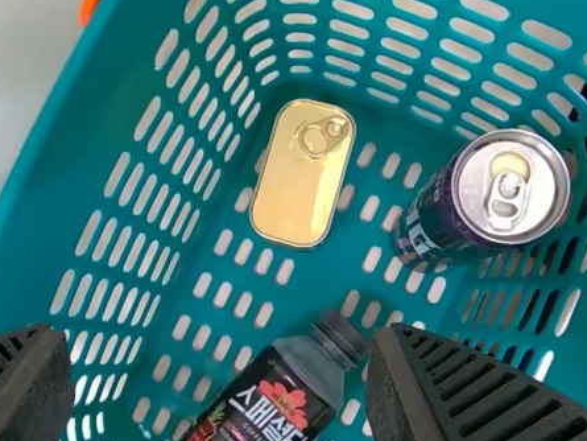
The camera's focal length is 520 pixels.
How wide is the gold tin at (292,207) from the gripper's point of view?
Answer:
Approximately 5.3 centimetres
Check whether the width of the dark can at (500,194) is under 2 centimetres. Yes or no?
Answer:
No
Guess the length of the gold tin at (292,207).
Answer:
Approximately 10.1 centimetres
